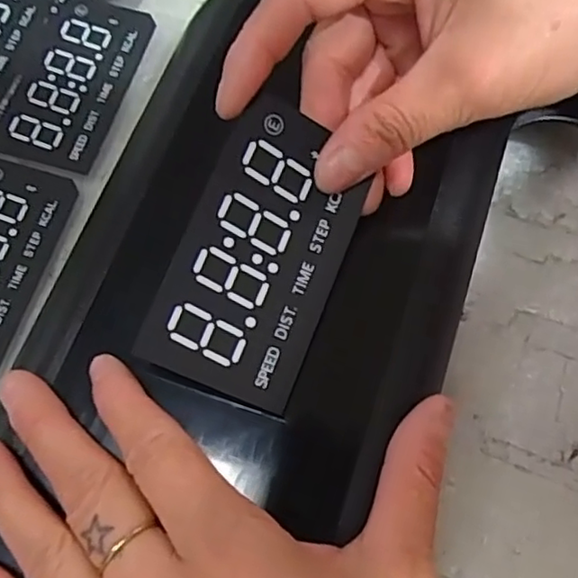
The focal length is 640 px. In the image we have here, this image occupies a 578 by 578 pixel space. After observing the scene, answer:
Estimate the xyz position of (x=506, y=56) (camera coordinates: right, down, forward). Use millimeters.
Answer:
(63, -68, 187)

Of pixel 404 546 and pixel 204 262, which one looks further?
pixel 204 262

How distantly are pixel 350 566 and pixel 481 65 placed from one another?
0.146 m

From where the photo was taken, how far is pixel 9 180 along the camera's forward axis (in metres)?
0.281

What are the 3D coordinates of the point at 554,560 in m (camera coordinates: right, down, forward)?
(0.096, 0.099, 0.229)

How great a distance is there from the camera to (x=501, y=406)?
24.9 cm

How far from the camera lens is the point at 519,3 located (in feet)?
0.608

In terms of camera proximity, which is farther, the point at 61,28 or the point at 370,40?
the point at 61,28

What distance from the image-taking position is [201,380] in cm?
19.5

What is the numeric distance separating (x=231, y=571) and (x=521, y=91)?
0.158 metres

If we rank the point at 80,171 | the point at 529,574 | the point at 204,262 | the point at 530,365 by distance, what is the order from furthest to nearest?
1. the point at 80,171
2. the point at 530,365
3. the point at 529,574
4. the point at 204,262

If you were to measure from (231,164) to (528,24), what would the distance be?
0.316 feet

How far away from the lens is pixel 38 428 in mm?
186

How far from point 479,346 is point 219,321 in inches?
4.60

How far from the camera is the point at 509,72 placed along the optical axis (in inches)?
7.42

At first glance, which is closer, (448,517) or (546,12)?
(546,12)

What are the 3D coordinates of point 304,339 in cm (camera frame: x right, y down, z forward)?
(0.5, 1.6, 20.4)

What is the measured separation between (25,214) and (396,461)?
0.189m

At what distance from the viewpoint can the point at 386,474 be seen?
0.614 ft

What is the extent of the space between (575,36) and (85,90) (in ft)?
0.691

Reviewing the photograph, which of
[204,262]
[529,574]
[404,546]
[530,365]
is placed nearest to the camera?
[404,546]

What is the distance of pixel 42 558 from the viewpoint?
0.166 m

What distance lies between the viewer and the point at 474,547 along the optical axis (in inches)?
9.13
